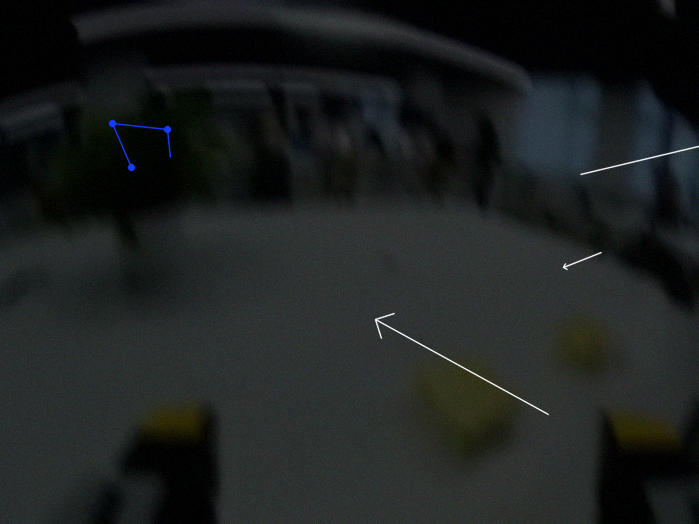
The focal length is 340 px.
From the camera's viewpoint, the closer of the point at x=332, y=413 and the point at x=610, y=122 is the point at x=332, y=413.
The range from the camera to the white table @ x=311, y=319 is 47.9 centimeters.
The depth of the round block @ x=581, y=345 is 34.7 centimeters.
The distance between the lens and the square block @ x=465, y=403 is 27.2 centimeters.
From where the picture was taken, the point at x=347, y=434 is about 28.6 centimeters away.
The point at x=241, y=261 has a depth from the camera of 67.0 centimeters.
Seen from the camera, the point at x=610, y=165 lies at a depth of 340.7 centimeters.
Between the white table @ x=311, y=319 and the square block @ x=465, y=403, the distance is 26.2 centimeters.
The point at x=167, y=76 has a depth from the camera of 465.0 centimeters.
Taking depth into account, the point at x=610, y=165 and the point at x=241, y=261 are 474.7 centimeters apart.
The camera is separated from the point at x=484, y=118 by 335.6 centimeters.
